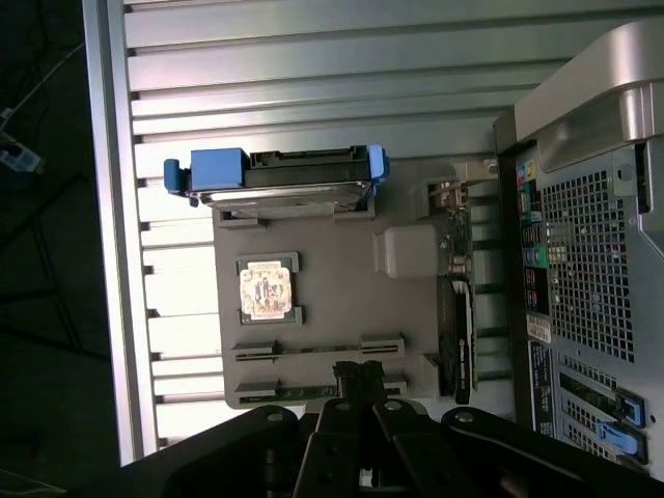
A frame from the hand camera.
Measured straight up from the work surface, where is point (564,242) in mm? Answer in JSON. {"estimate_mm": 80}
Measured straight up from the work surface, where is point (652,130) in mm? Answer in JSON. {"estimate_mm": 163}
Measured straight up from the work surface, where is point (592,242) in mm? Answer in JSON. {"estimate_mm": 113}
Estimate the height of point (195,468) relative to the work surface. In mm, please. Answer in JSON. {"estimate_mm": 288}
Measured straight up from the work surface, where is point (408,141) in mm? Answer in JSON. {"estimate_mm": 0}
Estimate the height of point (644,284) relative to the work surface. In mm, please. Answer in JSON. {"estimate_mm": 154}
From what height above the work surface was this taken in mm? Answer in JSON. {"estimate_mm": 368}
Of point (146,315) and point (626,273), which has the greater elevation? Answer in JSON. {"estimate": "point (626,273)"}
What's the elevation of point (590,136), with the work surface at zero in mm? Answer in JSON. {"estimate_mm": 118}
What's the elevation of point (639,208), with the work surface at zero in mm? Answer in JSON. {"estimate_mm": 152}
